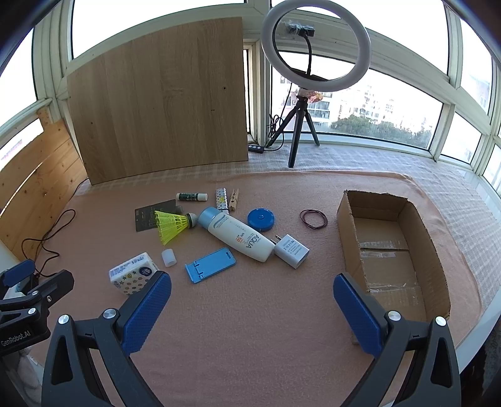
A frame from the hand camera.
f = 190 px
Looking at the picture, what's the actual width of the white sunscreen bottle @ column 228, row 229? approximately 4.4 centimeters
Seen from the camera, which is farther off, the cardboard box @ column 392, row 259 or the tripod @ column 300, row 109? the tripod
